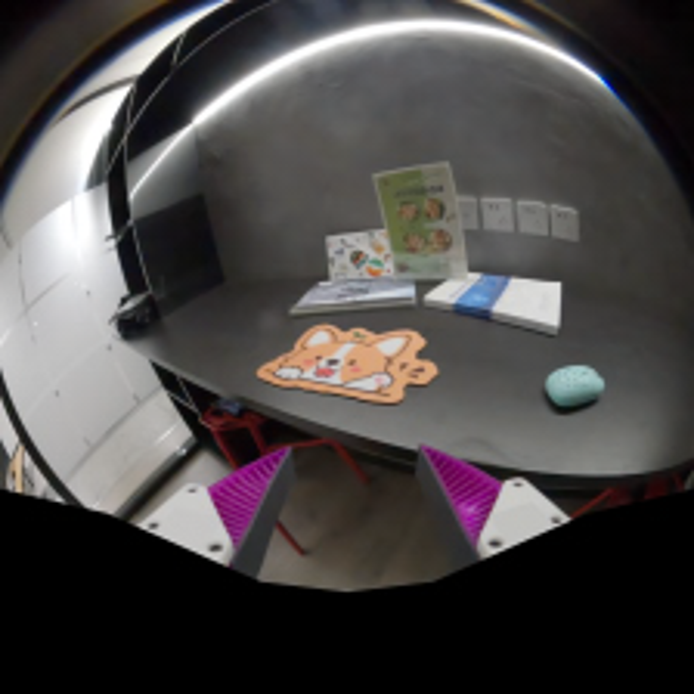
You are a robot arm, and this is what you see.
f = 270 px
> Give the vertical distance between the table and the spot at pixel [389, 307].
0.0 inches.
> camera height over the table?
9.5 inches.
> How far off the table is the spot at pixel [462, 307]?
0.6 inches.
